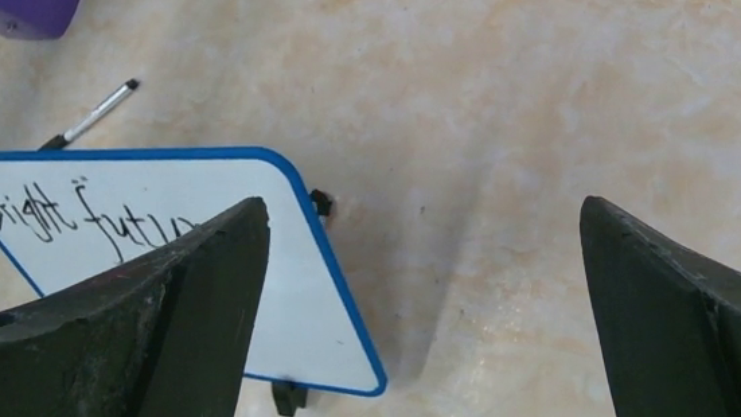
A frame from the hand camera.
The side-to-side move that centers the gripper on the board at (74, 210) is 24.0 centimetres left.
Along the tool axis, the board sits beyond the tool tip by 12.8 centimetres.
